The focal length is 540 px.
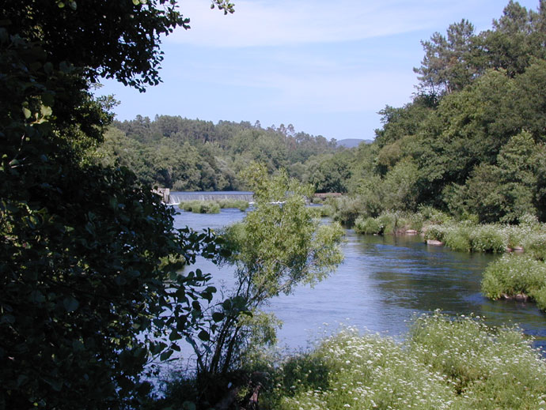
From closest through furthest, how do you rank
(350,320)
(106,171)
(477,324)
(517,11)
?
(106,171) → (477,324) → (350,320) → (517,11)

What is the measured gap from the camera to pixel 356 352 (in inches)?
403

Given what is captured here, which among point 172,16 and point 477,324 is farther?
point 477,324

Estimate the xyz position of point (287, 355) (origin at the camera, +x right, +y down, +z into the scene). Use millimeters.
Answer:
(299, 3090, 11070)

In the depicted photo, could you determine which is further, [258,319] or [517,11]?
[517,11]

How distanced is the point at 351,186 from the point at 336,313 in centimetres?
4563

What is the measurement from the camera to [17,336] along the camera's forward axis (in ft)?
8.04

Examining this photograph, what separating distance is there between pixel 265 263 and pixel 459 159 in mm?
33315

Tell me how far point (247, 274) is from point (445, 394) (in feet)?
14.6

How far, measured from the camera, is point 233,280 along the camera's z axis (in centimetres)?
1864

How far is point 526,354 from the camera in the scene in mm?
10258

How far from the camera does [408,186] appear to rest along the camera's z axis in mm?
45312

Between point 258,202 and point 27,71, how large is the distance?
9.35m

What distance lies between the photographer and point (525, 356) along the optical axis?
9914mm

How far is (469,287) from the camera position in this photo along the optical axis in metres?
19.9

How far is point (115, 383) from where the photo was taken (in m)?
2.52

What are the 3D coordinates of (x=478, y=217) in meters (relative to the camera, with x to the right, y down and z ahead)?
(14.02, 0.86, 36.97)

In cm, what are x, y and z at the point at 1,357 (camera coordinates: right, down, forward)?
(-104, 58, 207)

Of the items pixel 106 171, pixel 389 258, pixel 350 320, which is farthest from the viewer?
pixel 389 258

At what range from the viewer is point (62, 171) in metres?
3.59

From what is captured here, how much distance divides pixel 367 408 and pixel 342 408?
438mm

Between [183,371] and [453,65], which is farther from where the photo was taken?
[453,65]

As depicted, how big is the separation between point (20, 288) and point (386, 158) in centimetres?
6012
